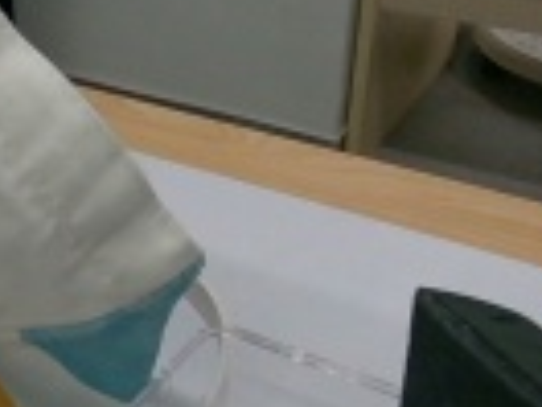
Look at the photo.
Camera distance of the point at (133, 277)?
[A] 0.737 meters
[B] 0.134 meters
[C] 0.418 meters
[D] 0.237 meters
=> D
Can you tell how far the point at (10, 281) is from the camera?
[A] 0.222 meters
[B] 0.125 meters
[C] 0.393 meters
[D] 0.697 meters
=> A
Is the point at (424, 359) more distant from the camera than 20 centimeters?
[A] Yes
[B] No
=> B
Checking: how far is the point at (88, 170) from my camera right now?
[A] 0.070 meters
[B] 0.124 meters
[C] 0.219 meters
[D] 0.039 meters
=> C
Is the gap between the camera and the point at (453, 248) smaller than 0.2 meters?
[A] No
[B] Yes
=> A
